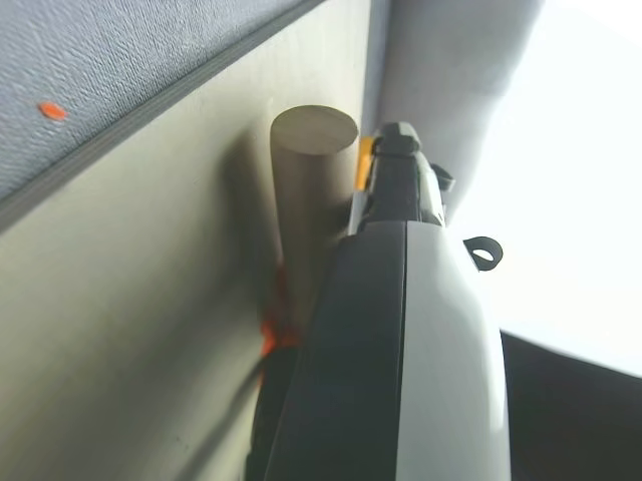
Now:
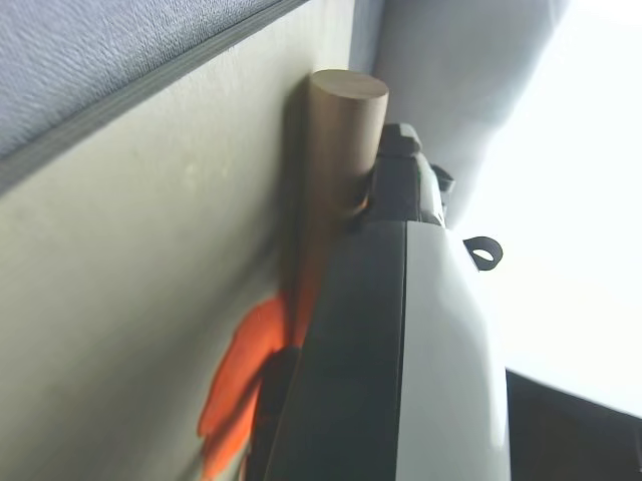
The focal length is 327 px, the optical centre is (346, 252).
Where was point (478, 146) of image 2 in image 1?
[481, 117]
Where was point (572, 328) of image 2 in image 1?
[582, 293]
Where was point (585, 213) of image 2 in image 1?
[585, 176]
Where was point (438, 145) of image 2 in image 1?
[445, 118]
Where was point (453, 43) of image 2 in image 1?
[453, 23]
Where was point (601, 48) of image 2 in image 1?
[586, 19]
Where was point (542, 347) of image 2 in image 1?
[554, 315]
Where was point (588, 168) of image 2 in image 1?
[584, 132]
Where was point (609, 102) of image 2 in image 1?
[598, 68]
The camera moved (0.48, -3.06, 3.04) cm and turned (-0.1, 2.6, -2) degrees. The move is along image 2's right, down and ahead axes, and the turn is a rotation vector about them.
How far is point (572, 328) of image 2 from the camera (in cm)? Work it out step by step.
Match in image 1: (582, 293)
Lens distortion: small
Corrected for the turn = (582, 293) rotated by (0.1, -2.6, 2) degrees = (559, 299)
Disparity in y = 299 - 328 = -29 px
Pixels from centre = 299 - 252 = 47 px
Depth = (focal length · move down - pixels from centre · move ahead) / disparity = (327 · (-3.06) - 47 · 3.04) / (-29) = (-1000.62 - 142.88) / (-29) = -1143.5 / (-29) = 39.4 cm
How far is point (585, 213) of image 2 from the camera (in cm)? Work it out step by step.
Match in image 1: (585, 176)
Lens distortion: too large to triangulate
Estimated depth ≈ 28.1 cm
